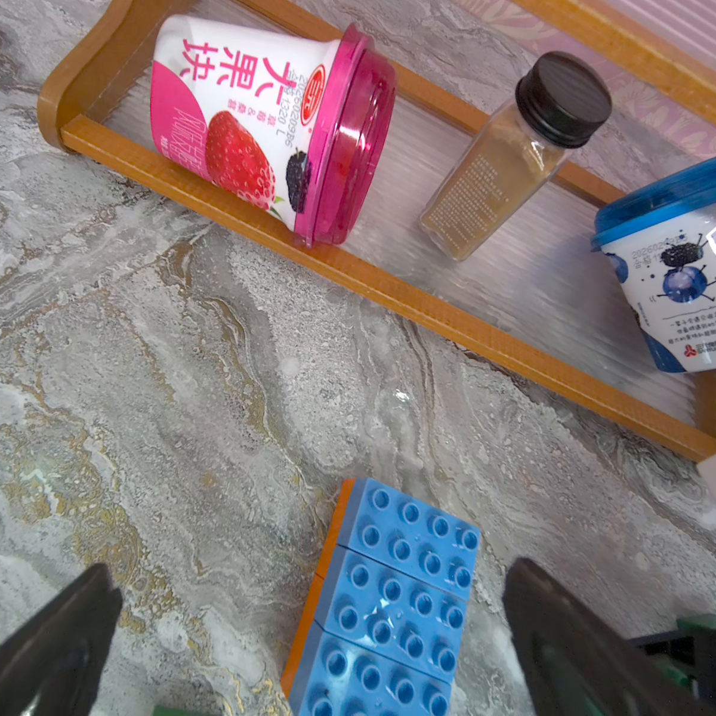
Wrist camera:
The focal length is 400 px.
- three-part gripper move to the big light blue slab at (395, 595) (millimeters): 37 right; 84 down; 52 forward
